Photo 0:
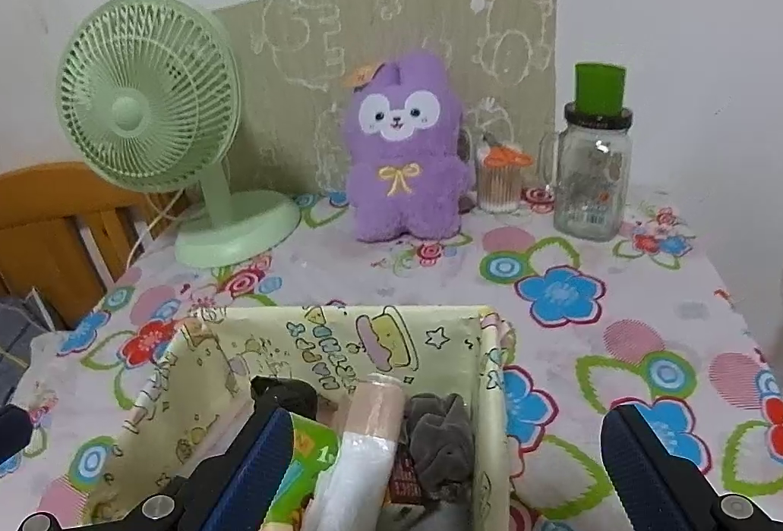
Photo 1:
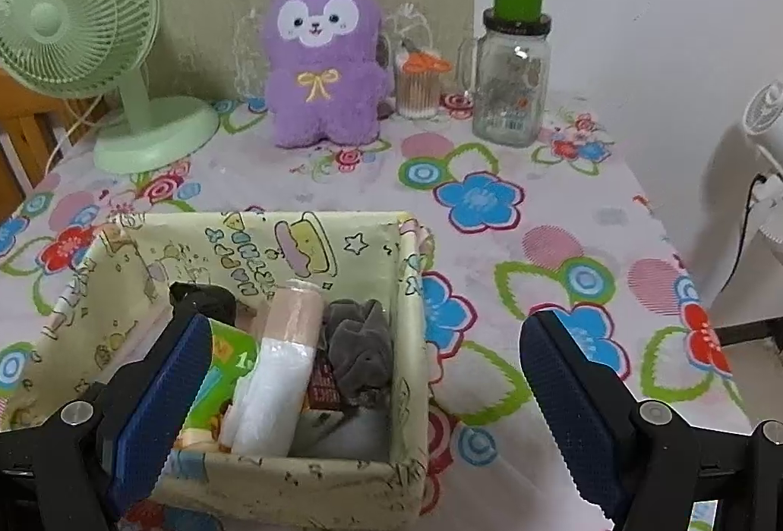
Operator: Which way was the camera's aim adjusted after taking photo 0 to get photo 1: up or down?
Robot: Down
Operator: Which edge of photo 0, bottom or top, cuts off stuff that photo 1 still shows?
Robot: Bottom
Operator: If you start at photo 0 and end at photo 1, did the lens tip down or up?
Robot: Down
